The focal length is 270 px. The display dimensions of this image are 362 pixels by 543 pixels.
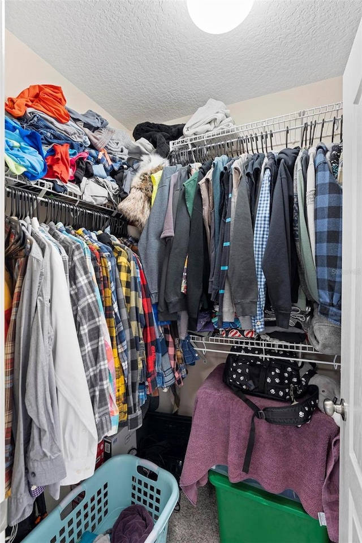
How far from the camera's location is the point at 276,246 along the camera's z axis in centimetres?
105

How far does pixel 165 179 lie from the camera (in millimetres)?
1398

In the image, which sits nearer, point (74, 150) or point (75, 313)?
point (75, 313)

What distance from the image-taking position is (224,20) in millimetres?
1102

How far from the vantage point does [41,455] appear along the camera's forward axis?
752 millimetres

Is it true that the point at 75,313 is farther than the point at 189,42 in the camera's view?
No

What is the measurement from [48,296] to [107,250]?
400mm

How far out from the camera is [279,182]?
3.69ft

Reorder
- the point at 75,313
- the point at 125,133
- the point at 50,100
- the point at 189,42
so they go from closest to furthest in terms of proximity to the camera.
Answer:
1. the point at 75,313
2. the point at 50,100
3. the point at 189,42
4. the point at 125,133

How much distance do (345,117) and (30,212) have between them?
3.87 feet

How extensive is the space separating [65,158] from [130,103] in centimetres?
98

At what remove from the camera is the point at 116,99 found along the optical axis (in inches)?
70.7

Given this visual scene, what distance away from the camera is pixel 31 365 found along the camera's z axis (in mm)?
776

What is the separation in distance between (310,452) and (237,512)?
50cm

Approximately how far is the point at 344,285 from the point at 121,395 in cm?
92

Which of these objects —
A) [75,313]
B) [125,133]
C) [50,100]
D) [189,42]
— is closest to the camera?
[75,313]

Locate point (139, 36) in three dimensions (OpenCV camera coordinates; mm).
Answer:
(-204, -1151, 1316)

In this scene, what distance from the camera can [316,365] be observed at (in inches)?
62.3

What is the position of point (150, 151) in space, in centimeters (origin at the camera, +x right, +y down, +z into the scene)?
(-19, -75, 169)

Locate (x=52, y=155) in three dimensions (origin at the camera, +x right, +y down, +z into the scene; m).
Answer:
(-0.53, -0.48, 1.11)

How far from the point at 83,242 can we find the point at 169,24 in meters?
1.10

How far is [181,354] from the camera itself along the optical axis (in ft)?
4.94

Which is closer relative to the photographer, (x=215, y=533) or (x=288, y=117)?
(x=215, y=533)
